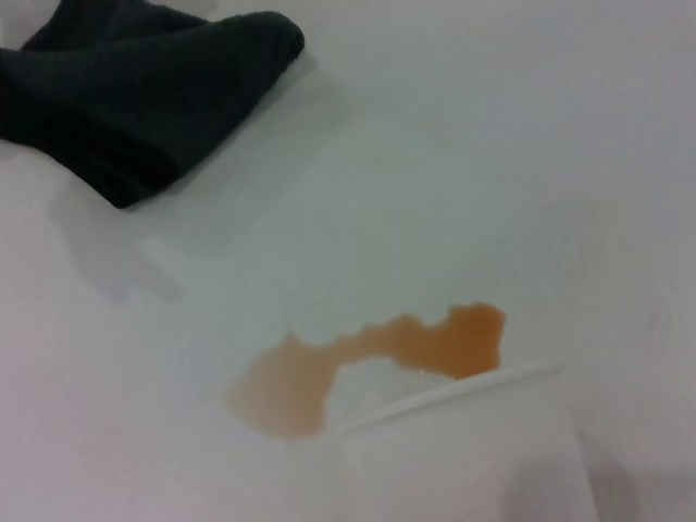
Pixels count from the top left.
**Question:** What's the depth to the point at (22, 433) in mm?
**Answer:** Somewhere near 232 mm.

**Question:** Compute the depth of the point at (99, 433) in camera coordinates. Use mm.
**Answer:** Somewhere near 233 mm.

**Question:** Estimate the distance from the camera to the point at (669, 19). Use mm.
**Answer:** 314 mm.

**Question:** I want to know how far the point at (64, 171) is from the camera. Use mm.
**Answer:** The point at (64, 171) sits about 275 mm away.

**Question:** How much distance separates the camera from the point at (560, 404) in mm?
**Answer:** The camera is 237 mm from the point at (560, 404).

